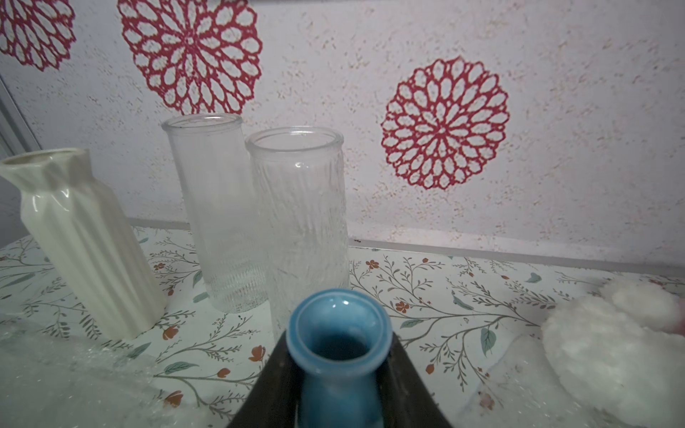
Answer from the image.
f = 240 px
Estimate the real-world distance between the spot at (x=385, y=332) and the spot at (x=399, y=397). -> 1.9 cm
What's the range from the camera to the spot at (x=500, y=164)? -> 35.7 cm
In three-dimensional space, how far apart are the spot at (x=500, y=164) and the spot at (x=152, y=149)? -> 57.7 cm
Camera-wise, the spot at (x=534, y=271) or the spot at (x=152, y=414), which is closer? -> the spot at (x=152, y=414)
Which of the spot at (x=145, y=401) and the spot at (x=385, y=332) is at the greater distance from the camera? -> the spot at (x=145, y=401)
In terms of depth, which comes first from the camera: the spot at (x=399, y=397) or the spot at (x=152, y=149)? -> the spot at (x=399, y=397)
distance the spot at (x=145, y=401) and the spot at (x=534, y=271) -> 47.3 cm
